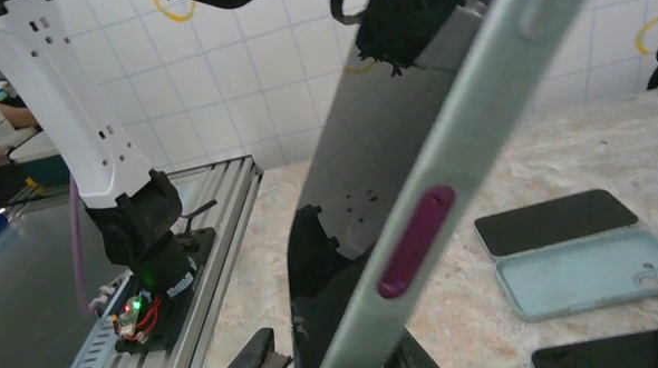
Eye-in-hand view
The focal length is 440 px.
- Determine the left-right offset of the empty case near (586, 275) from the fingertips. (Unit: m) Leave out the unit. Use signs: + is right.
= +0.236
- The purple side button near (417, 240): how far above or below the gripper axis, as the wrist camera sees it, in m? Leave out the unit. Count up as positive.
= +0.037
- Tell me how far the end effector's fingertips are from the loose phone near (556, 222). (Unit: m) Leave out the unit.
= 0.430
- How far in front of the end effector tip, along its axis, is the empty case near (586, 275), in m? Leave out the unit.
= 0.255
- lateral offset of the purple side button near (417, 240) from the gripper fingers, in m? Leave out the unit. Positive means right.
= +0.012
